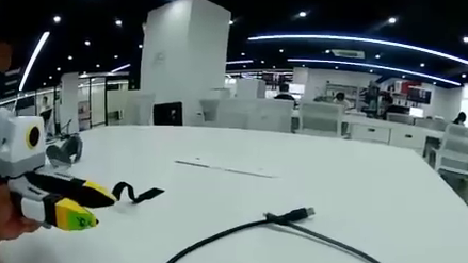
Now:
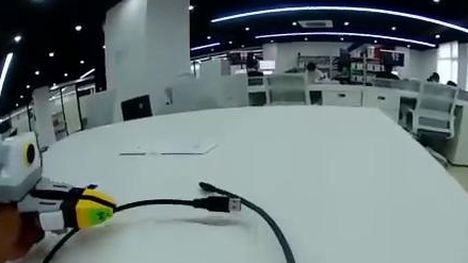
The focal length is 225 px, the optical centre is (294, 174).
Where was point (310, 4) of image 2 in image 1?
[346, 34]
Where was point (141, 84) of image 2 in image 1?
[175, 90]
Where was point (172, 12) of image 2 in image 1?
[213, 24]
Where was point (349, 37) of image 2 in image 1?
[378, 70]
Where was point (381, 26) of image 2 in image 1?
[410, 61]
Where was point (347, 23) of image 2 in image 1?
[378, 56]
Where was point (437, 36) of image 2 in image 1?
[463, 76]
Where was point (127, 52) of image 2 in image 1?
[165, 56]
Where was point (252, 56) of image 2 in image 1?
[283, 79]
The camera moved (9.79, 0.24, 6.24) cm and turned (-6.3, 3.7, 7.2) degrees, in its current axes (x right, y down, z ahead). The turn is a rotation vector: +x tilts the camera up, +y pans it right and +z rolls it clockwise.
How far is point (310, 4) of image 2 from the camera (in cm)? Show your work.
In image 1: (346, 34)
Lens distortion: too large to triangulate
Depth: about 380.2 cm
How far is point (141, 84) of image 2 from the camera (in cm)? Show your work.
In image 1: (175, 90)
Lens distortion: too large to triangulate
Depth: about 226.9 cm
